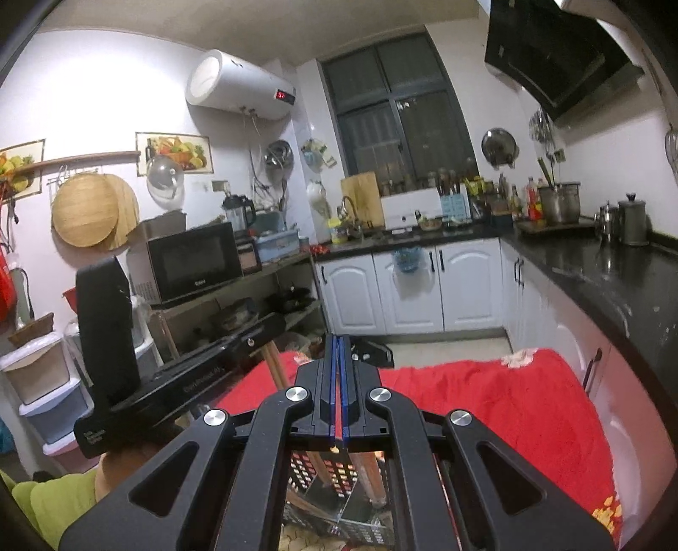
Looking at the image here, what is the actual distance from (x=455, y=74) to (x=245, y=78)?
1.646 meters

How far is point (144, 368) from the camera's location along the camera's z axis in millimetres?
772

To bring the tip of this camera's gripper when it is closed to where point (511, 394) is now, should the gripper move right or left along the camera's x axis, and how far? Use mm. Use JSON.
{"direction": "right", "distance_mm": 323}

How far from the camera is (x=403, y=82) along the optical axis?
5.914 ft

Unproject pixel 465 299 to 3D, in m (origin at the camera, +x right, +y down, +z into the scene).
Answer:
(0.807, 0.133, 1.491)

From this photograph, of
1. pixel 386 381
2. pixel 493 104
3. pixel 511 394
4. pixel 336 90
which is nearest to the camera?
pixel 511 394

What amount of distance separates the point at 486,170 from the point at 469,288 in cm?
97.7

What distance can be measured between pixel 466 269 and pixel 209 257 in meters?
1.385

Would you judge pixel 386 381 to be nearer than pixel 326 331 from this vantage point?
Yes

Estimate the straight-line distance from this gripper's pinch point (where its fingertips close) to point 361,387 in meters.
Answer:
0.040

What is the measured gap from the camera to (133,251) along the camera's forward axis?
916mm

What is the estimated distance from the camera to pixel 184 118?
126.4cm

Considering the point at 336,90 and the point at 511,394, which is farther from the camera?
the point at 336,90

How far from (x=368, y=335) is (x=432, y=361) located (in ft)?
1.754

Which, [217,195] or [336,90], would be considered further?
[336,90]

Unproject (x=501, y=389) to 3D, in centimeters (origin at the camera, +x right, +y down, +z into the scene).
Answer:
(31.4, 21.2, 38.9)

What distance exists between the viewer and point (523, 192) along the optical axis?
1.459 meters

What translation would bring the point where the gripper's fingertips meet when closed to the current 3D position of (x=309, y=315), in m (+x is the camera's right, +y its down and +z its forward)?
(-0.193, 0.230, 1.721)

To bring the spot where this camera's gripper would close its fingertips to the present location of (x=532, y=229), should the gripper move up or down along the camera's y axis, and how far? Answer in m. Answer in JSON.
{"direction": "up", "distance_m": 0.239}

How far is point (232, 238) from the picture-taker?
3.478 ft

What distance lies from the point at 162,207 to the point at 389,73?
2184mm

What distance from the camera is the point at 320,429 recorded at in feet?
0.235

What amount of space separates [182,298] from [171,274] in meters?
0.110

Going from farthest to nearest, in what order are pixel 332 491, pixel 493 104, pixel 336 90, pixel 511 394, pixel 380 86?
pixel 336 90 > pixel 380 86 > pixel 493 104 > pixel 511 394 > pixel 332 491

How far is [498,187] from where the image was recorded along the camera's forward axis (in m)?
1.595

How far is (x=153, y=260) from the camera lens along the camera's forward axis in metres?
0.830

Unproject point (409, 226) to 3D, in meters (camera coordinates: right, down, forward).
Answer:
(0.593, -0.418, 2.042)
